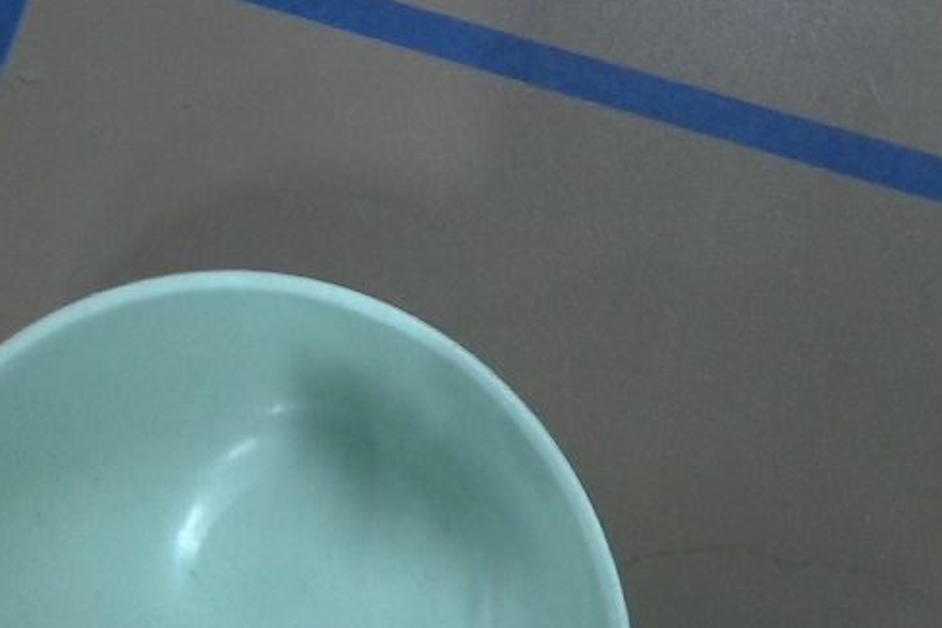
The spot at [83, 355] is five centimetres above the table.
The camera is twenty-one centimetres above the table.
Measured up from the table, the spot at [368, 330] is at five centimetres.
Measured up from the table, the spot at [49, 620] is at two centimetres.
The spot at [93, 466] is three centimetres above the table.
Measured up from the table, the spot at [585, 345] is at zero centimetres.
